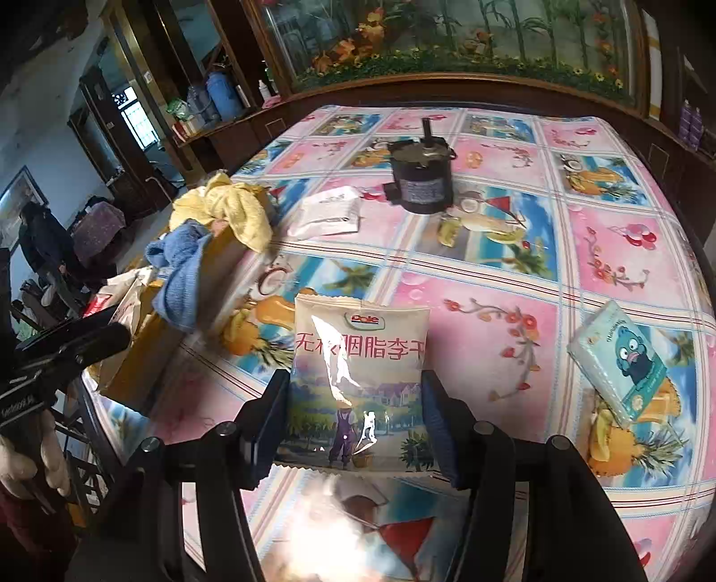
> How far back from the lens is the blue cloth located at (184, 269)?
219mm
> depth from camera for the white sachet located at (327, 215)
275mm
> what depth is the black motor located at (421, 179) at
222mm
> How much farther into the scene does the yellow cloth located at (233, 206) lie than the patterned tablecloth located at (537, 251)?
53mm
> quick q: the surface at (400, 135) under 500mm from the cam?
yes
